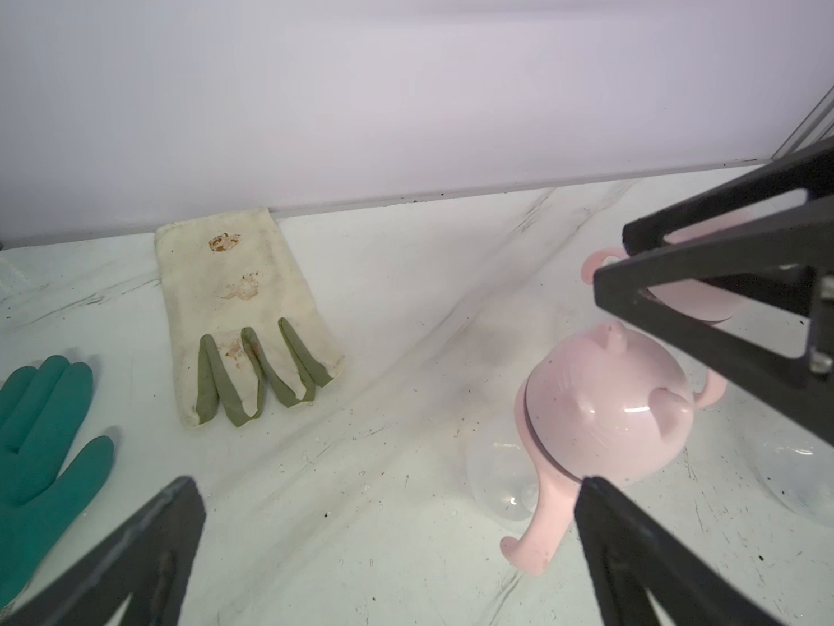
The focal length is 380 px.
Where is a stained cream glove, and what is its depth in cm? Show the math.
Pixel: (240, 313)
Endpoints: (169, 330), (315, 304)
Apparent span = √((315 - 169)² + (330 - 304)²) = 148 px
Actual span ≈ 14.0 cm
Depth = focal length · actual span / apparent span = 380 · 14.0 / 148 = 35.9 cm
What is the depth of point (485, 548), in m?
0.277
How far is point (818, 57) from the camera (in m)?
0.533
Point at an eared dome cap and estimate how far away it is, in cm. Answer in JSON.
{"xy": [607, 408], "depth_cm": 16.3}
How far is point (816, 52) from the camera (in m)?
0.526
